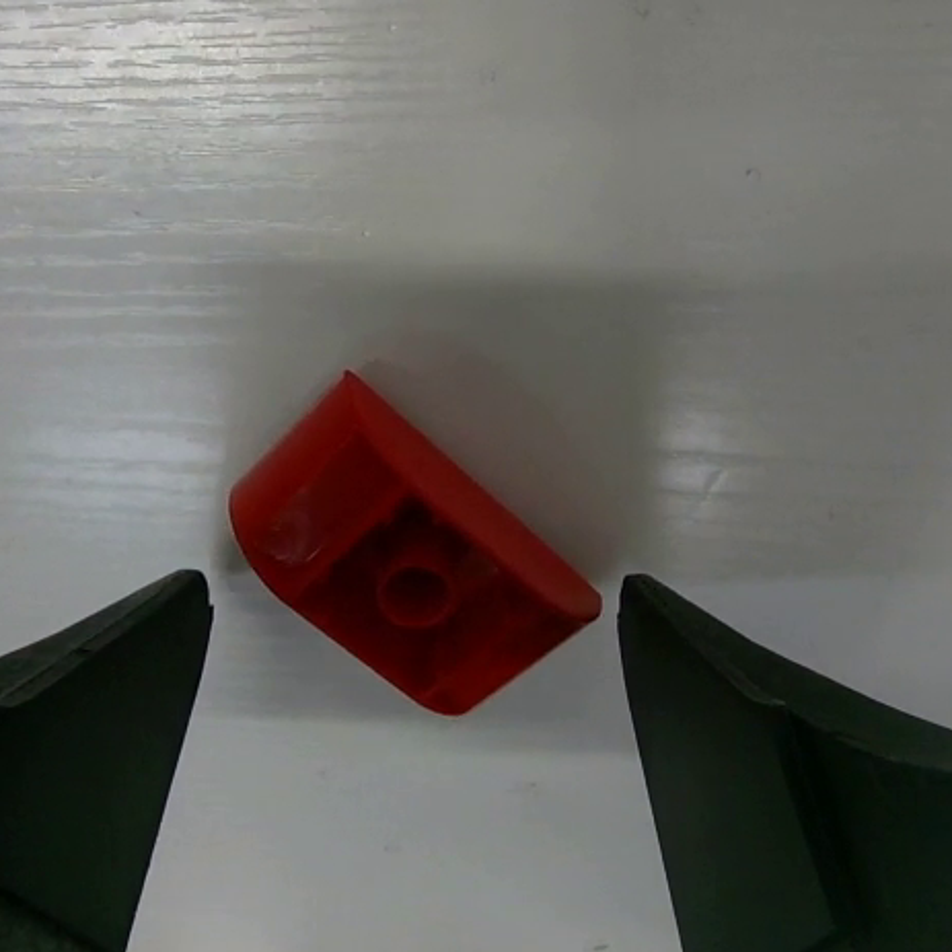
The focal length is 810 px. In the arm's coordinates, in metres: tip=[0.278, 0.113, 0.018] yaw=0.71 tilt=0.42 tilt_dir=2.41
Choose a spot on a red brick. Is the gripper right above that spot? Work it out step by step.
Red brick: at (414, 572)
Going straight down, the gripper lands at: (410, 591)
Error right in the picture ≈ 0.003 m
Error up in the picture ≈ 0.011 m
Picture right, in the arm's axes = (cos(yaw), sin(yaw)) = (cos(0.71), sin(0.71)) = (0.758, 0.652)
Picture up, in the arm's axes = (-sin(yaw), cos(yaw)) = (-0.652, 0.758)
Move = error right × picture right + error up × picture up = 0.003 × (0.758, 0.652) + 0.011 × (-0.652, 0.758) = (-0.005, 0.010) m
Target = tip + move = (0.278, 0.113) + (-0.005, 0.010) = (0.273, 0.123) m
Length of the move = √((-0.005)² + 0.010²) = 0.011 m
Lined up (within 0.02 m)? 0.011 < 0.02, so yes
